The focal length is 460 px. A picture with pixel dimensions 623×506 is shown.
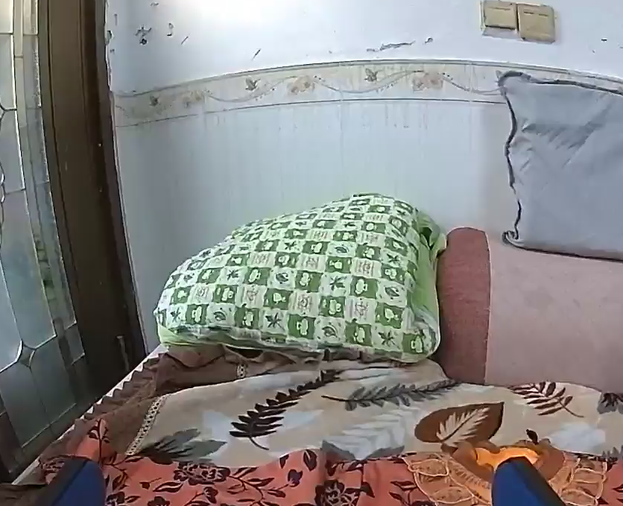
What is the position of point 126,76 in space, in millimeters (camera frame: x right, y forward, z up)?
(-524, 1188, 532)

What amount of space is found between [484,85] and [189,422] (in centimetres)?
91.0

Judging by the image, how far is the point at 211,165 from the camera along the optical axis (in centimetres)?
119.1

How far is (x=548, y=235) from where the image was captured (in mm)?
832

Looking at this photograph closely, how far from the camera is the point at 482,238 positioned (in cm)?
93.0

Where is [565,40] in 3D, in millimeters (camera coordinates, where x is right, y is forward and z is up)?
(577, 858, 513)

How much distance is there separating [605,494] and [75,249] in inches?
47.45

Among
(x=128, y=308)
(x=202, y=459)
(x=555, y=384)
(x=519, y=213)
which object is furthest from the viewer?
(x=128, y=308)

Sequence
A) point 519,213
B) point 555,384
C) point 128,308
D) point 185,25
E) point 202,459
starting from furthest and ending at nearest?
1. point 128,308
2. point 185,25
3. point 519,213
4. point 555,384
5. point 202,459

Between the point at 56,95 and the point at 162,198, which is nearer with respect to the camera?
the point at 56,95

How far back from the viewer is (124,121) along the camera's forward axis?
1.226m

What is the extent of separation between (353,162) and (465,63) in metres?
0.360

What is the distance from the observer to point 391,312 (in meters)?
0.732

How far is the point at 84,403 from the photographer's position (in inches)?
42.07

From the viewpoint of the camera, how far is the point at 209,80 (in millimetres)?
1134

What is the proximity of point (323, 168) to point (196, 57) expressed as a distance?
46.2 centimetres

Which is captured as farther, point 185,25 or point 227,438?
point 185,25

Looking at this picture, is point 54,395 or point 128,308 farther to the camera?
point 128,308

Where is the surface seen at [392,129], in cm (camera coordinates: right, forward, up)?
(18.7, 103.0, 29.1)

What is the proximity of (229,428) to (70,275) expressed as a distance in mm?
679

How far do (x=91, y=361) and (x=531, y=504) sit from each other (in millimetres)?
1230

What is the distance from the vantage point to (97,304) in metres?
1.138

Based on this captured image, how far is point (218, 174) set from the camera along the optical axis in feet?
3.916
